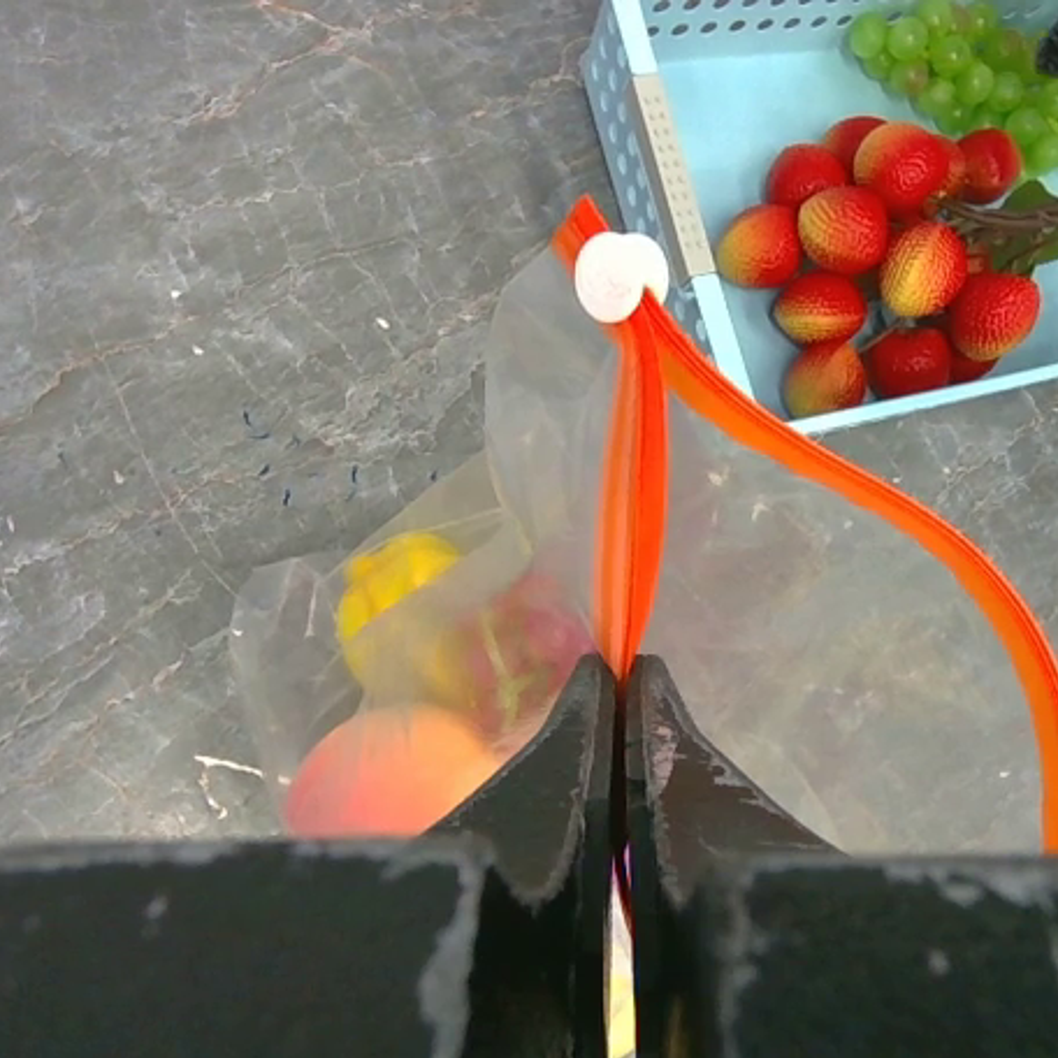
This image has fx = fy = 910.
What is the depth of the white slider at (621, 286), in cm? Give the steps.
True span ≈ 1.5 cm
Edges: (621, 235), (621, 321)
Span in pixels = 321 − 235 = 86 px
Distance = focal length × true span / span in pixels = 910 × 1.5 / 86 = 15.9 cm
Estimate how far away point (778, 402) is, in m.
0.423
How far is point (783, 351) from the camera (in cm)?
42.6
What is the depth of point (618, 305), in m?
0.155
